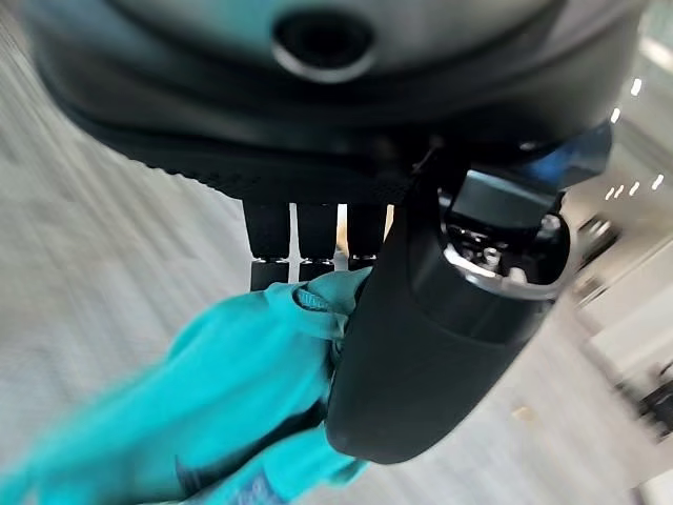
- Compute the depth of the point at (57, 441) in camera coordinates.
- I'd say 100 mm.
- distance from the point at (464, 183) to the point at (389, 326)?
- approx 31 mm
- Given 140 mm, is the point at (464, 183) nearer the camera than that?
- Yep.
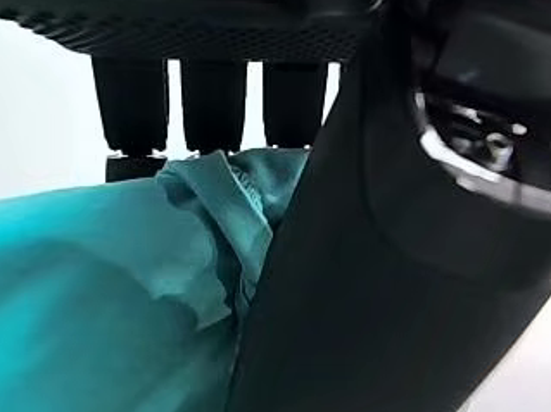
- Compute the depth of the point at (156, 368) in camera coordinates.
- I'd say 110 mm.
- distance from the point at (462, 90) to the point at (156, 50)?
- approx 51 mm
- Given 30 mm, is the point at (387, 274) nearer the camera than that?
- Nope.
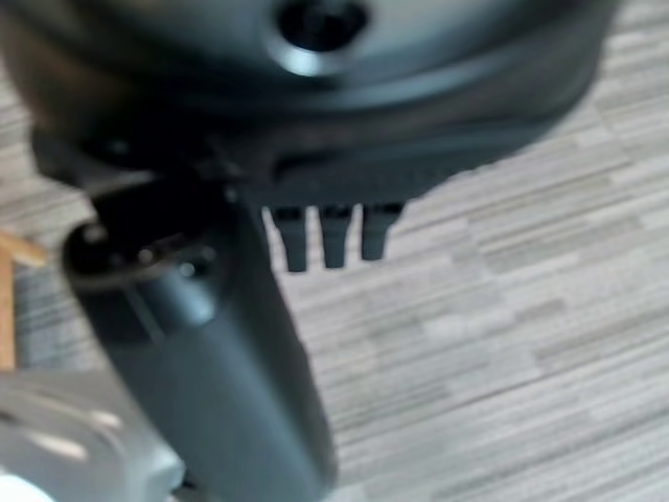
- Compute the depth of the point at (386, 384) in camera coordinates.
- I'd say 564 mm.
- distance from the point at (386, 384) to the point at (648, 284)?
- approx 514 mm
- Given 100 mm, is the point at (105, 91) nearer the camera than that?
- Yep.
